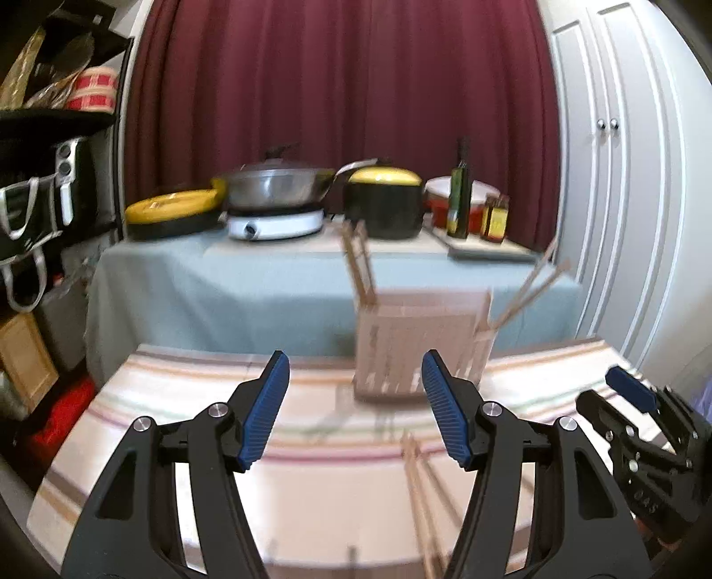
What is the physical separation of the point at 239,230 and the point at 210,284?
14.9cm

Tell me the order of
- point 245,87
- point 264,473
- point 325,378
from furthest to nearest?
point 245,87, point 325,378, point 264,473

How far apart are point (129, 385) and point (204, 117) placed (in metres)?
0.951

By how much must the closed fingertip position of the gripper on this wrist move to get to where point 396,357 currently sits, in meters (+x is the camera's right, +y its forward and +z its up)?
(0.046, 0.182, -0.047)

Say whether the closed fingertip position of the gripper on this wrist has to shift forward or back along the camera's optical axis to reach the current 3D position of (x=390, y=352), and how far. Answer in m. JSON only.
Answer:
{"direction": "forward", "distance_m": 0.179}

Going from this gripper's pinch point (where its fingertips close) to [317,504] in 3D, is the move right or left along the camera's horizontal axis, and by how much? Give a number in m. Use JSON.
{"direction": "left", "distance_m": 0.038}

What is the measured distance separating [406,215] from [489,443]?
2.054ft

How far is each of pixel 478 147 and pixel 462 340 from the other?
0.904 m

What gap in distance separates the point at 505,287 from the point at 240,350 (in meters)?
0.585

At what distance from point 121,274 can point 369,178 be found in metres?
0.646

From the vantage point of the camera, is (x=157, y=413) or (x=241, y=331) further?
(x=241, y=331)

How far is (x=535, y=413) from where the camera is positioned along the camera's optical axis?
0.986 ft

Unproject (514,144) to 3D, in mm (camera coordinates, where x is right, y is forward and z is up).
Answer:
(615, 835, 559)

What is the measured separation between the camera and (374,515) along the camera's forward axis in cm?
19.4

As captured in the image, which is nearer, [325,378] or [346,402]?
[346,402]

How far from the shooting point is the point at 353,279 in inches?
10.58

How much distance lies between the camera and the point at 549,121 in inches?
27.43

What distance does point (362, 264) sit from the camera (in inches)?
9.95

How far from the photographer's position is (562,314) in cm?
55.6

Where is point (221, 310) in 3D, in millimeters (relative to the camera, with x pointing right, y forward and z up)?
(-275, 512, -46)

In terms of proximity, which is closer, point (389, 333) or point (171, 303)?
point (389, 333)

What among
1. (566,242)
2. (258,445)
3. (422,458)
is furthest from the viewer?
(566,242)

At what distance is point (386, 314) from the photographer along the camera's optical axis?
11.36 inches

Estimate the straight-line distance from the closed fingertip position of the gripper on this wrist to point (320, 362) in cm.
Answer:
31.4

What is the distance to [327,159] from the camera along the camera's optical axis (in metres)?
0.934

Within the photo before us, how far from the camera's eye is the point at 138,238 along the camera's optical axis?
1.729ft

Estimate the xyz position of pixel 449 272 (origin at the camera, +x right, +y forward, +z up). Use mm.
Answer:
(198, 564, 33)
